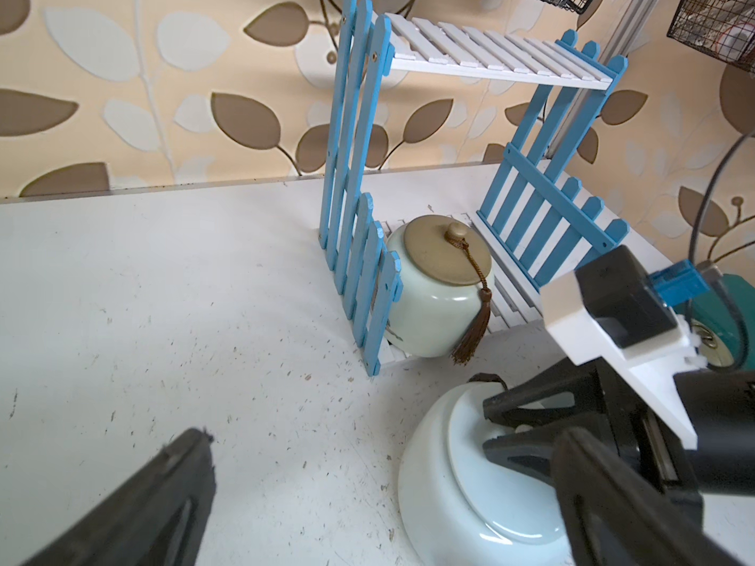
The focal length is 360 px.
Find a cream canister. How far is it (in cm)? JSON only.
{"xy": [434, 307], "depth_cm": 35.0}
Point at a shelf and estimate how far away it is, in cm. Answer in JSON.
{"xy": [496, 50], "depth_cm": 35.8}
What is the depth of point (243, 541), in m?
0.273
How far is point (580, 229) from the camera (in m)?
0.449
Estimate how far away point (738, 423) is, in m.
0.184
